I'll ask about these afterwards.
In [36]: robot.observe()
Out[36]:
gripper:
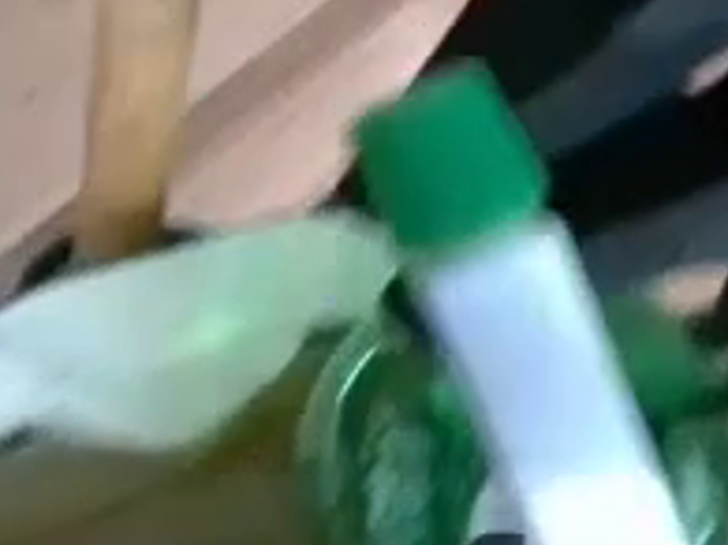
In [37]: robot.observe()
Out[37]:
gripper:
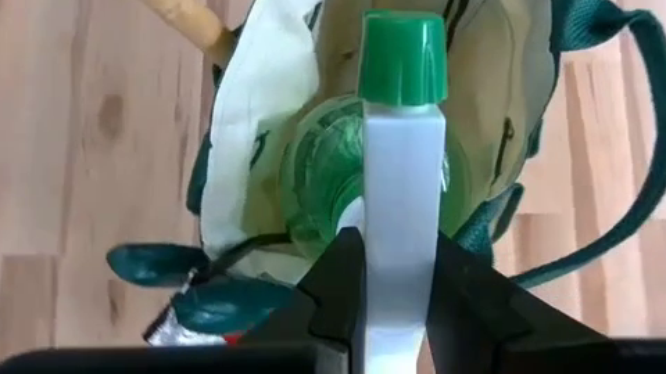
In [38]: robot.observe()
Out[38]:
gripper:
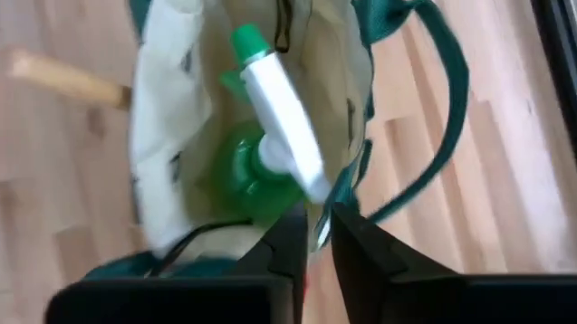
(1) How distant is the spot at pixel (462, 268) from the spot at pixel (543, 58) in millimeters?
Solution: ~236 mm
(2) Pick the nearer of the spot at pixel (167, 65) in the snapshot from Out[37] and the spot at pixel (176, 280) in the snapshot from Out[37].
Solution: the spot at pixel (176, 280) in the snapshot from Out[37]
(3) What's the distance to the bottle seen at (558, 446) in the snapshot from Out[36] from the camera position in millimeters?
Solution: ~115 mm
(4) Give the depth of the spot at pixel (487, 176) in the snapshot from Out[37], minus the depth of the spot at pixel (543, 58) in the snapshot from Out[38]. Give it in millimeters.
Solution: -146 mm
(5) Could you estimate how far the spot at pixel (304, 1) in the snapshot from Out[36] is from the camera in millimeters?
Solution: ~449 mm
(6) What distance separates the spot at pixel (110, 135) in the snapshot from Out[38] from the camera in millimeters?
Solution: ~303 mm
